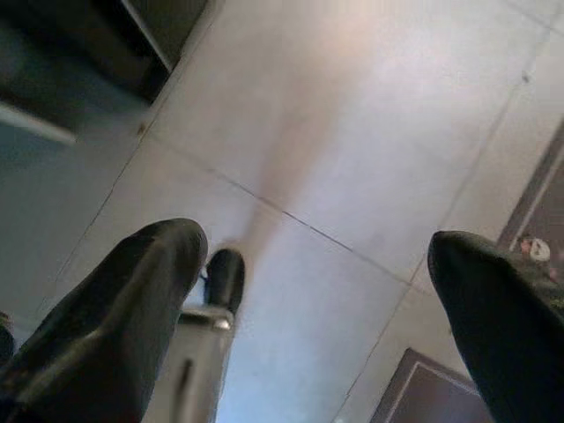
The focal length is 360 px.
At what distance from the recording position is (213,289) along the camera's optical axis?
635 millimetres

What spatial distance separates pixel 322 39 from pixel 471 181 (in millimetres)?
392

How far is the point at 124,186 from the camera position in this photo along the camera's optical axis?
652mm

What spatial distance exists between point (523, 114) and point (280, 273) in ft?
1.854

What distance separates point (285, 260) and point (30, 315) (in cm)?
48.2

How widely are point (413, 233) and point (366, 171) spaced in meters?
0.147

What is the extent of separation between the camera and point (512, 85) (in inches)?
27.24

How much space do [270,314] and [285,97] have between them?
40.4cm

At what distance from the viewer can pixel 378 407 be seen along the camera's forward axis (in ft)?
2.230

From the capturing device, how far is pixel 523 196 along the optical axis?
68.0cm

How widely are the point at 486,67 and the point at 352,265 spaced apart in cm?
46.6

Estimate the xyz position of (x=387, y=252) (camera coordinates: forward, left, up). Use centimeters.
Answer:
(67.1, -19.8, -8.3)

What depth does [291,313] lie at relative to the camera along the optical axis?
0.671m

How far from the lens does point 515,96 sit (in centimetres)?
69.2

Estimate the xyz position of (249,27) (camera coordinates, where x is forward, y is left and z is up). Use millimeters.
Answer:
(659, 59, 334)

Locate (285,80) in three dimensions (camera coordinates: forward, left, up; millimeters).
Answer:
(661, -8, 236)

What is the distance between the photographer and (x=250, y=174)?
2.155ft

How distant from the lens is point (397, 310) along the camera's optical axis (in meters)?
0.673
